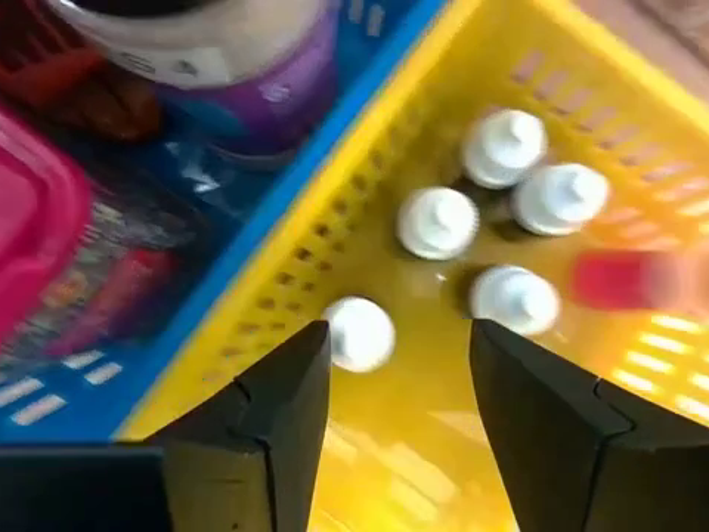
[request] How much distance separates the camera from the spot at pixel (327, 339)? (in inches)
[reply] 3.8 inches
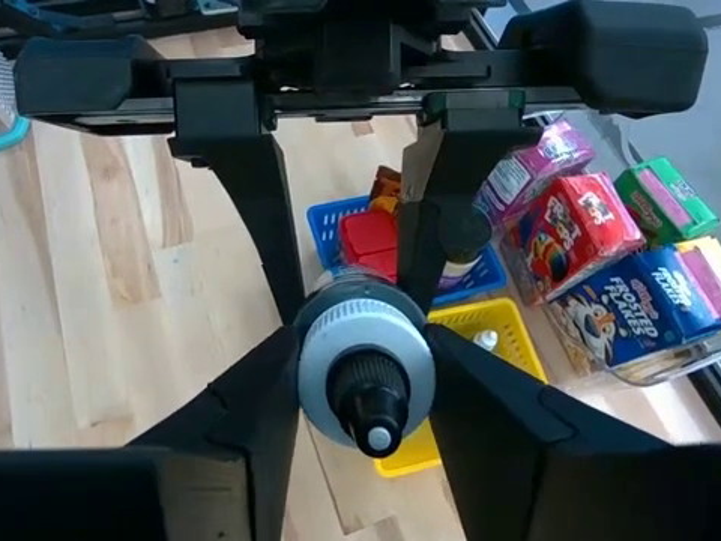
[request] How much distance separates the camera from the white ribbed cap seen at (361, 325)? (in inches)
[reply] 3.6 inches
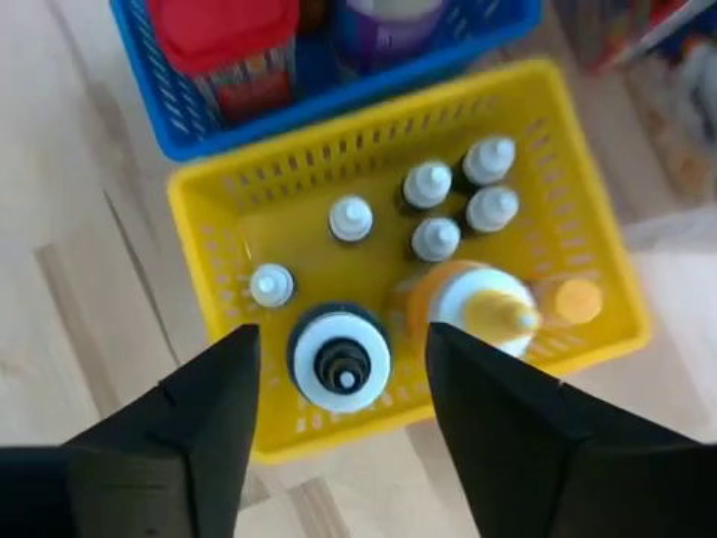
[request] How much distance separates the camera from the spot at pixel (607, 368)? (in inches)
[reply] 9.4 inches
